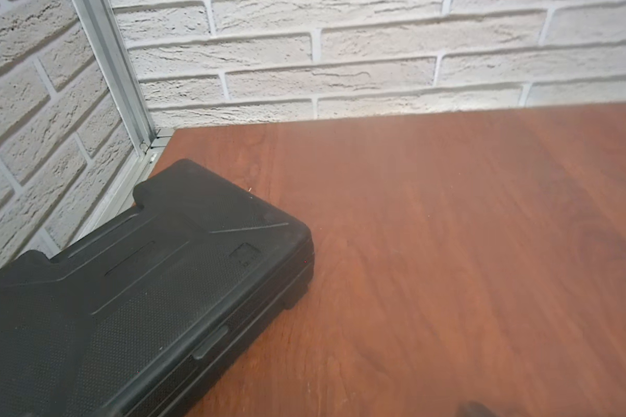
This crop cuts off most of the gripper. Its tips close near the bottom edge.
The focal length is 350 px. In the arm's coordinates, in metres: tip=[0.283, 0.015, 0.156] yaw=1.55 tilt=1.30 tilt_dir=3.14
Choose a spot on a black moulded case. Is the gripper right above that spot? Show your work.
Black moulded case: pixel (118, 324)
Where the gripper would land: below the image
Gap right in the image ≈ -0.127 m
Gap up in the image ≈ 0.096 m
Image right, in the arm's axes = (cos(yaw), sin(yaw)) = (cos(1.55), sin(1.55)) = (0.021, 1.000)
Image up, in the arm's axes = (-sin(yaw), cos(yaw)) = (-1.000, 0.021)
Move = gap right × image right + gap up × image up = -0.127 × (0.021, 1.000) + 0.096 × (-1.000, 0.021) = (-0.099, -0.125) m
New position = tip + move = (0.283, 0.015) + (-0.099, -0.125) = (0.184, -0.110) m
Length of the move = √((-0.099)² + (-0.125)²) = 0.159 m
Lined up (within 0.02 m)? 0.159 ≥ 0.02, so no
